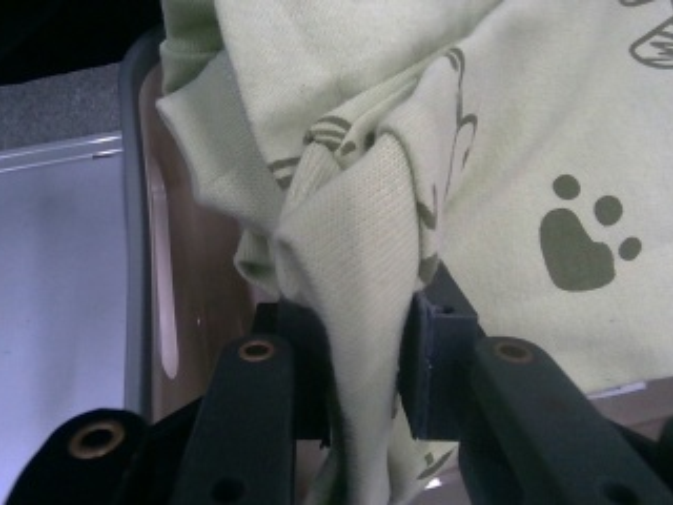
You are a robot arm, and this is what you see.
Q1. The spot at pixel [411, 373] vs the spot at pixel [457, 264]: is the first one farther from the camera? Answer yes or no.
A1. no

Q2. The spot at pixel [373, 396] nearer to the lens than the spot at pixel [558, 158]? Answer yes or no.
A2. yes

Q3. Tell me the distance between the spot at pixel [320, 388] and the spot at pixel [558, 158]. No need to be exact.
A3. 10 cm

Q4. How far away from the viewer does the spot at pixel [345, 327] sit? No need to be exact.
A4. 7 cm

Q5. Distance of the spot at pixel [457, 386] from the lens? No need to be exact.
A5. 8 cm

Q6. Tell me how far it is between the spot at pixel [457, 386] and the spot at pixel [345, 327]. No need to be exact.
A6. 2 cm

